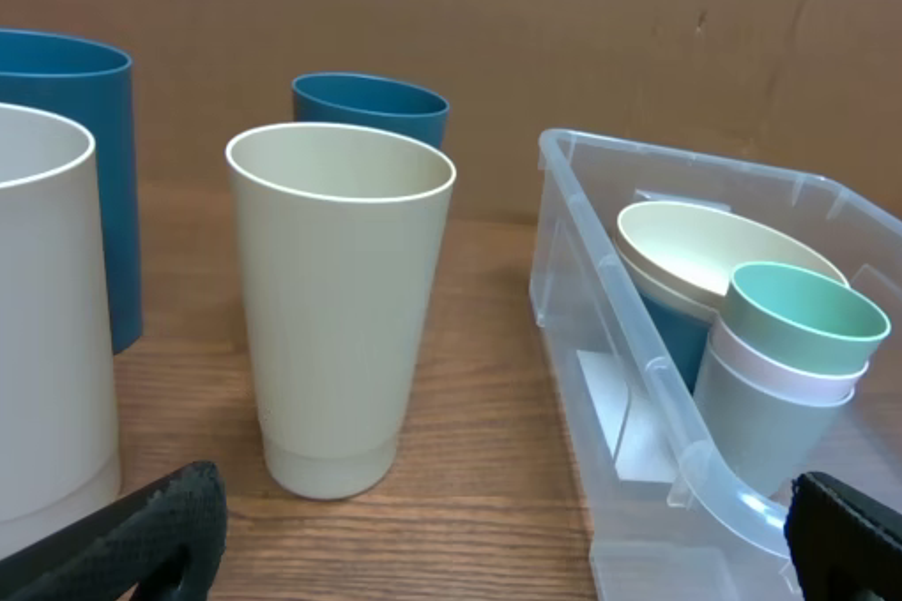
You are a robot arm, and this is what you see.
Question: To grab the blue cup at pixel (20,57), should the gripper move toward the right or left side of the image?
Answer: left

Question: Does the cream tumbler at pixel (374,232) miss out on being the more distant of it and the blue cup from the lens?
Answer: yes

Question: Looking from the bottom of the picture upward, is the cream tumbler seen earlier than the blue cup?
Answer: yes

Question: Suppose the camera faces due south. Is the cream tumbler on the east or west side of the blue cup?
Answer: west

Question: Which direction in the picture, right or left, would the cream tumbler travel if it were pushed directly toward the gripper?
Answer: right

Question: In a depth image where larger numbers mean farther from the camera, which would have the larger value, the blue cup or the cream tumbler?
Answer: the blue cup

